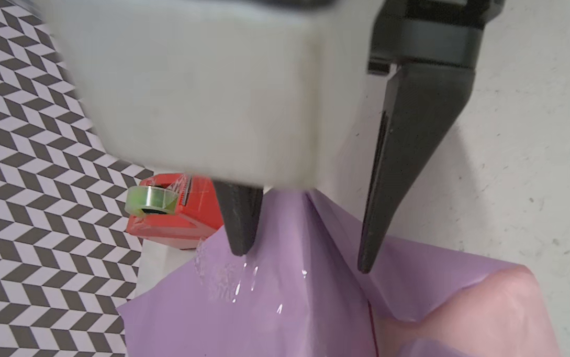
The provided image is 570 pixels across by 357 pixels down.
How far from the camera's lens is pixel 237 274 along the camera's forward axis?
169 mm

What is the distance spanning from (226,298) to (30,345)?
17.63 inches

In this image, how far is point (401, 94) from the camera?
3.93 inches

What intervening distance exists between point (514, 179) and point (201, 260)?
0.170 meters

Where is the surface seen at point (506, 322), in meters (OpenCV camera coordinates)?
(0.098, 0.059, 0.137)

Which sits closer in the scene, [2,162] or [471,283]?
[471,283]

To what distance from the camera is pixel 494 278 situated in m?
0.147

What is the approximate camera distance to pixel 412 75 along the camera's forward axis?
9.7 centimetres

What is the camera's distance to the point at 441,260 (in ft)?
0.559

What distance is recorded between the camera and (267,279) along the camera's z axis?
150 millimetres

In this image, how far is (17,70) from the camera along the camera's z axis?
628 mm

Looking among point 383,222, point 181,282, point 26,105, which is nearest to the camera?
point 383,222

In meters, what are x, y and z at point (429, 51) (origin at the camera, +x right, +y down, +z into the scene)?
(0.040, -0.032, 0.095)

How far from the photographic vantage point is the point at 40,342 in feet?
1.581

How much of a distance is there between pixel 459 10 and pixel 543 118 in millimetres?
99

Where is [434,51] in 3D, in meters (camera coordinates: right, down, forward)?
(0.041, -0.032, 0.095)

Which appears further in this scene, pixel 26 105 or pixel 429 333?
pixel 26 105

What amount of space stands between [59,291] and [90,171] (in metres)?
0.183

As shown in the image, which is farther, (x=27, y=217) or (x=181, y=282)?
(x=27, y=217)

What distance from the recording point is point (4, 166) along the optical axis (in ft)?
1.822

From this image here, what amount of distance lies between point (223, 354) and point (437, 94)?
5.34 inches

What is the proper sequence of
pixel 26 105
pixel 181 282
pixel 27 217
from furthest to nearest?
pixel 26 105 > pixel 27 217 > pixel 181 282
